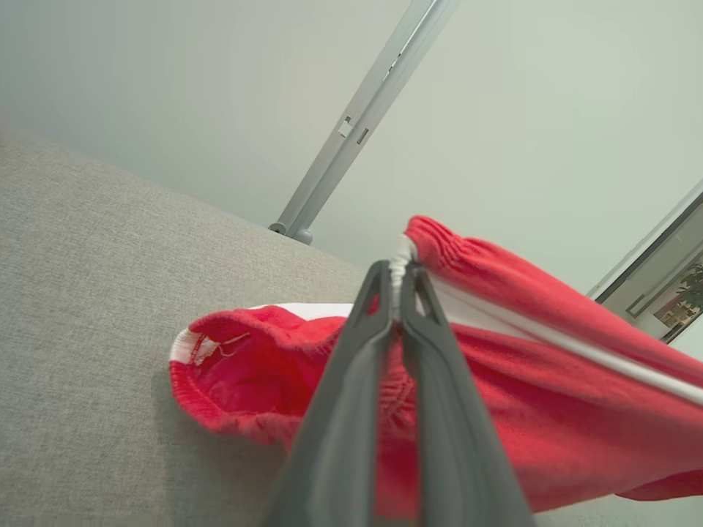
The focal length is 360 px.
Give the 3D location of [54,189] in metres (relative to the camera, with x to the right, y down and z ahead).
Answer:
(-0.220, -0.055, 0.275)

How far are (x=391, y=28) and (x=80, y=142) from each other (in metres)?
0.488

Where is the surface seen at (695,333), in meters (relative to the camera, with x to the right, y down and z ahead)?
(2.471, 0.513, 2.279)

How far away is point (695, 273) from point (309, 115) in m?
4.047

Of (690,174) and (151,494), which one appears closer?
(151,494)

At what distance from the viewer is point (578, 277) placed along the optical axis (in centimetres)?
103.4

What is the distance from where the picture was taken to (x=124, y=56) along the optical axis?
1.563 feet

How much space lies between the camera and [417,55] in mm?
580

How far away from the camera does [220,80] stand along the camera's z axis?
0.519 meters

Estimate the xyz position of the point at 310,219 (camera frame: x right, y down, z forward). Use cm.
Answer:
(-7.4, -8.3, 66.5)

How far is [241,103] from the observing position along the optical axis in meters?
0.542

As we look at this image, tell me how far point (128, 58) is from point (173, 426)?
19.63 inches

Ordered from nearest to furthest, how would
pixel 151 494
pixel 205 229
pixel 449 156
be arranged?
pixel 151 494
pixel 205 229
pixel 449 156

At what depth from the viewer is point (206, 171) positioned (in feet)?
1.907

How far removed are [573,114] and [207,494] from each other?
882 millimetres

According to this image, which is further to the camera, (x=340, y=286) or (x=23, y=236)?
(x=340, y=286)

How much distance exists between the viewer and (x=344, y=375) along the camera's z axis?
71 millimetres

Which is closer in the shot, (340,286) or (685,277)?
(340,286)

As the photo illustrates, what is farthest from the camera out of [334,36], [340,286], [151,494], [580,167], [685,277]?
[685,277]

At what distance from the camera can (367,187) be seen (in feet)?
2.236

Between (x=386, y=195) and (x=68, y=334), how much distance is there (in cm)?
57.9

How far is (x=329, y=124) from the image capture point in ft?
1.942

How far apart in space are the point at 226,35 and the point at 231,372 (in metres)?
0.484
